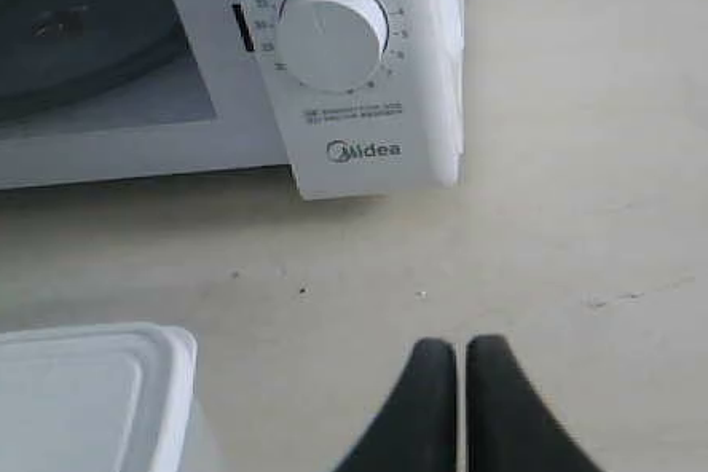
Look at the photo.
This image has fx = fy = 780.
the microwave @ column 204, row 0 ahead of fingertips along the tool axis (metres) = 0.266
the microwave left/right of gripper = left
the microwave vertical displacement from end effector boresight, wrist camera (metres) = up 0.026
